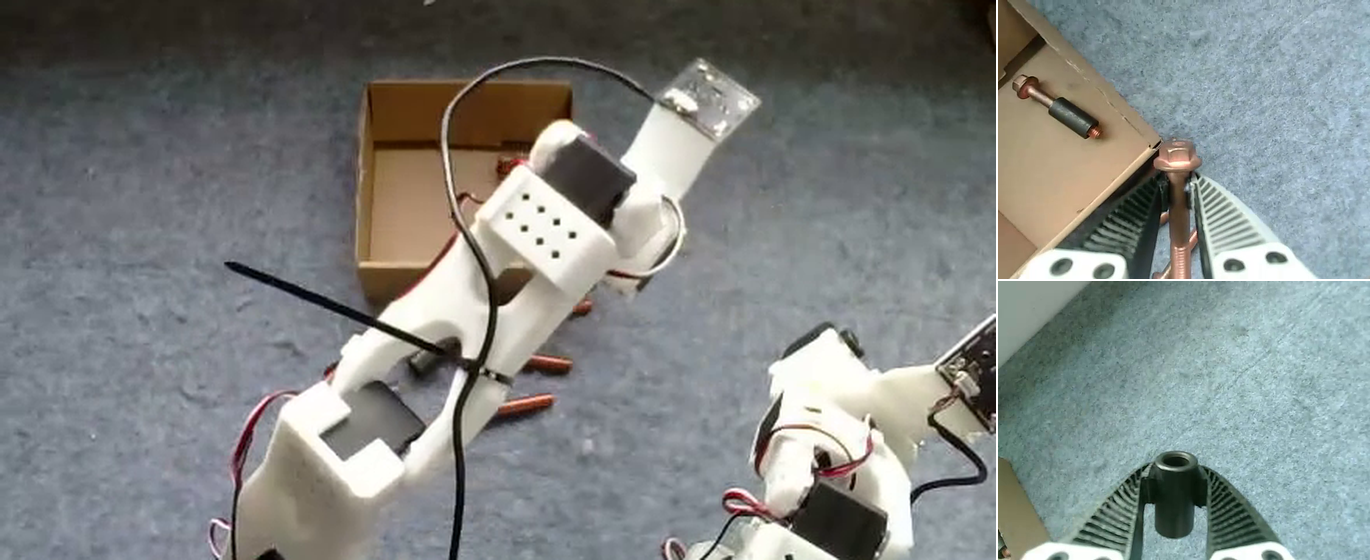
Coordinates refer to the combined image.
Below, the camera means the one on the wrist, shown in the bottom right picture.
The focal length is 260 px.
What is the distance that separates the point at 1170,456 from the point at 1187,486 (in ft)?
0.06

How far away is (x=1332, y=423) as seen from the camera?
209 mm

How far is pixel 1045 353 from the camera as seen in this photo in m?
0.37

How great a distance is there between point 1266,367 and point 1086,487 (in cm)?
20.9

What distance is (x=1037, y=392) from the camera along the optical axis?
340 millimetres

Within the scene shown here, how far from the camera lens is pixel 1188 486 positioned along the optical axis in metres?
0.11

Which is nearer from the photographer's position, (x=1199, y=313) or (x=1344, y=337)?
(x=1344, y=337)

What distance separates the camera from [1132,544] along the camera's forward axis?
0.262 ft

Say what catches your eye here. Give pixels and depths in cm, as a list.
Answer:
- black cylindrical sleeve (1175, 495): 11.0 cm

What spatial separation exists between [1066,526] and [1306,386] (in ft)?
0.83

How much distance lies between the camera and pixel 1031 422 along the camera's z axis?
1.053 feet

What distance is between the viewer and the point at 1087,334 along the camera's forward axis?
0.35m

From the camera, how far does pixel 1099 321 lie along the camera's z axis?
357 mm

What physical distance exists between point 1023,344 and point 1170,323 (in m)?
0.24

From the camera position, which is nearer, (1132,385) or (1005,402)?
(1132,385)

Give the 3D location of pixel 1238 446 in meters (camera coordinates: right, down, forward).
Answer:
(0.041, 0.022, 0.226)

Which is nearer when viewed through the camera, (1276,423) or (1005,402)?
(1276,423)

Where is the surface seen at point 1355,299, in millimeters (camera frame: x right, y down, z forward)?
(156, -114, 246)
